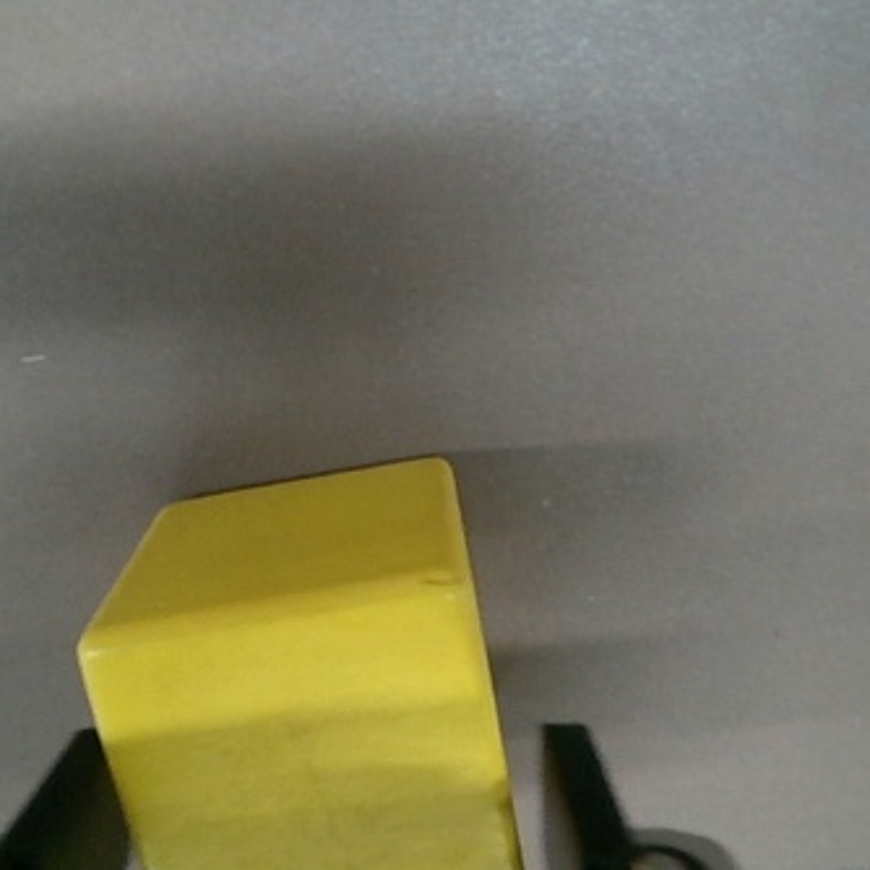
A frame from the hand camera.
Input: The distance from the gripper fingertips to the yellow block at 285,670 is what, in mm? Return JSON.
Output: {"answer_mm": 51}
